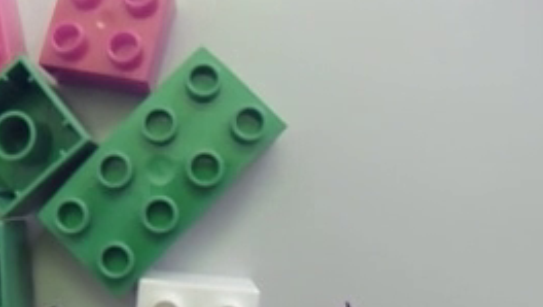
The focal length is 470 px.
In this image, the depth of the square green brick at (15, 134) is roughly 11.3 cm.
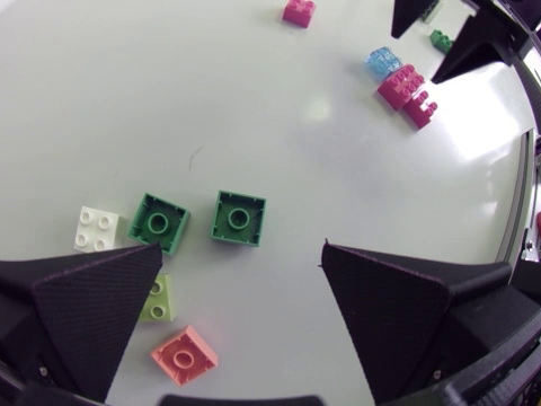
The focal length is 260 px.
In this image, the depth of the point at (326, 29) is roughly 24.8 cm.
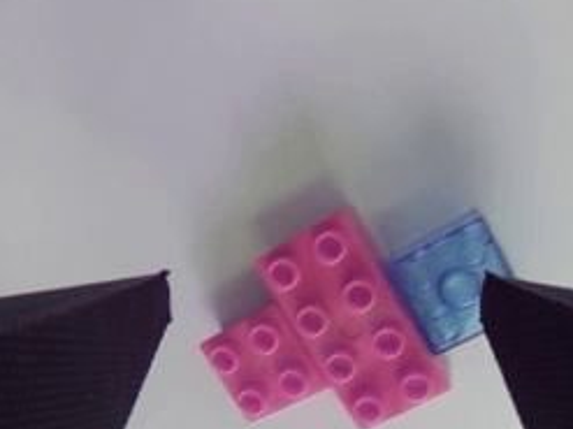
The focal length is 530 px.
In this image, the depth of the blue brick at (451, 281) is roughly 14.2 cm.
